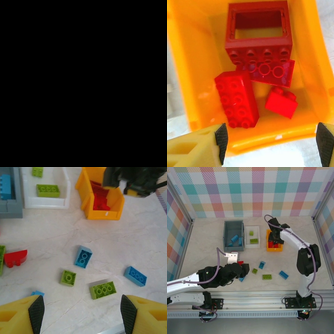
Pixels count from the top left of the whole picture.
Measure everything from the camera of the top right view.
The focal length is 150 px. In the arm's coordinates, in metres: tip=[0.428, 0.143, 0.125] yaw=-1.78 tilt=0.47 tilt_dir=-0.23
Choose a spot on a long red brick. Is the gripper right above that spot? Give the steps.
Long red brick: pixel (237, 99)
Spot straight below the gripper: (270, 108)
Gap right in the picture ≈ -0.034 m
Gap up in the picture ≈ 0.011 m
Picture right, in the arm's axes = (cos(yaw), sin(yaw)) = (cos(-1.78), sin(-1.78)) = (-0.208, -0.978)
Picture up, in the arm's axes = (-sin(yaw), cos(yaw)) = (0.978, -0.208)
Move = gap right · picture right + gap up · picture up = -0.034 · (-0.208, -0.978) + 0.011 · (0.978, -0.208) = (0.018, 0.031) m
Goal = tip + move = (0.428, 0.143) + (0.018, 0.031) = (0.446, 0.174) m
Distance to move = √(0.018² + 0.031²) = 0.036 m
Lined up (within 0.02 m)? 0.036 ≥ 0.02, so no
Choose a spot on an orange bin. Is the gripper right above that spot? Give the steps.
Orange bin: pixel (317, 58)
Spot straight below the gripper: (270, 108)
Gap right in the picture ≈ 0.037 m
Gap up in the picture ≈ 0.048 m
Picture right, in the arm's axes = (cos(yaw), sin(yaw)) = (cos(-1.78), sin(-1.78)) = (-0.208, -0.978)
Picture up, in the arm's axes = (-sin(yaw), cos(yaw)) = (0.978, -0.208)
Move = gap right · picture right + gap up · picture up = 0.037 · (-0.208, -0.978) + 0.048 · (0.978, -0.208) = (0.039, -0.046) m
Goal = tip + move = (0.428, 0.143) + (0.039, -0.046) = (0.467, 0.097) m
Distance to move = √(0.039² + (-0.046)²) = 0.060 m
Lined up (within 0.02 m)? 0.060 ≥ 0.02, so no
